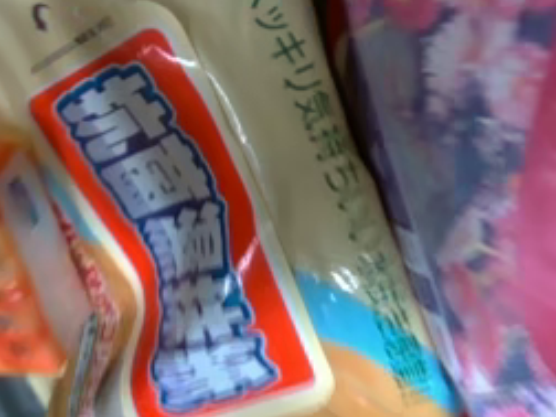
In this photo, of pixel 113,254 and pixel 162,18, the more distant one is pixel 113,254.
The camera sees pixel 305,246 at a depth of 147 mm.
In this image, the depth of pixel 133,237 is roughly 161 mm.
The camera is separated from pixel 3,146 by 155 mm.
Measured in 3D, the distance from pixel 475,316 to pixel 360,409 is 34 mm.
From where the picture was taken, pixel 360,409 is about 159 mm away.
The real-world distance between pixel 3,146 and pixel 113,254 is approximately 34 mm.
The direct distance between pixel 133,237 and pixel 162,18 works out to 49 mm.
